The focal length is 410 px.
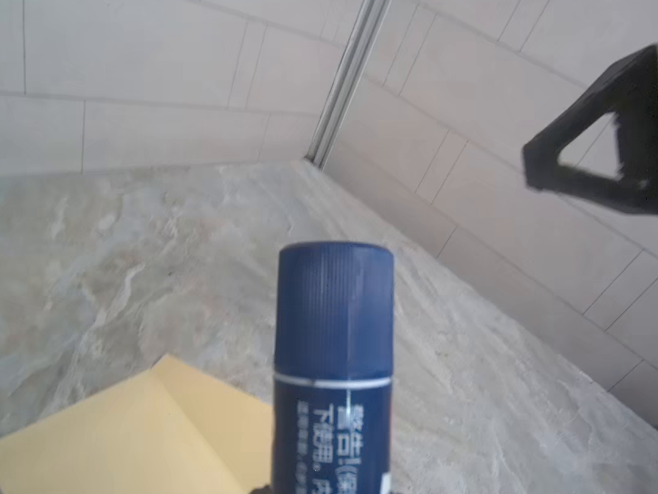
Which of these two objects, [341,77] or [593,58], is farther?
[341,77]

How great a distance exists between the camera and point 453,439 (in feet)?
1.28

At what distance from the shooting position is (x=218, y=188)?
0.58 m

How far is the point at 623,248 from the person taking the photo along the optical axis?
610 mm

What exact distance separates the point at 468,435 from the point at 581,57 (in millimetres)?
518

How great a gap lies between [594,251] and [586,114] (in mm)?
555

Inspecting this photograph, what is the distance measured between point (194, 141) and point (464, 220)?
471 millimetres

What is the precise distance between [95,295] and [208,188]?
0.822 feet

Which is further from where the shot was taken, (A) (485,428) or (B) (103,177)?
(B) (103,177)

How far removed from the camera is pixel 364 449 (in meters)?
0.07

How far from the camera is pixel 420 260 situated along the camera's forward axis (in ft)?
2.20

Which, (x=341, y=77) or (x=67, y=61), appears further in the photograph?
(x=341, y=77)

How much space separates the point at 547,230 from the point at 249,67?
0.52 meters

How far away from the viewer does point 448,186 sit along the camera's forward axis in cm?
74.0

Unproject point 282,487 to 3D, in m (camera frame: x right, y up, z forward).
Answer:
(-0.008, -0.040, 0.069)

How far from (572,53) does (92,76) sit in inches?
25.03

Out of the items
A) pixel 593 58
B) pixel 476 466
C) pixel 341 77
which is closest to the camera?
pixel 476 466

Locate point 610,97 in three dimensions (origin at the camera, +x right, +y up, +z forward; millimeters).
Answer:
(114, 56, 173)

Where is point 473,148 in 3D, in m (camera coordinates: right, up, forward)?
(0.243, 0.152, 0.707)

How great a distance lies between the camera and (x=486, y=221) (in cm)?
71.4

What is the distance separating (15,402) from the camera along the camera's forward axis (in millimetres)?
258

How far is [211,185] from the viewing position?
581mm

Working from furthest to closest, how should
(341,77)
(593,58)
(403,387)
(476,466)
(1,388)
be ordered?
1. (341,77)
2. (593,58)
3. (403,387)
4. (476,466)
5. (1,388)
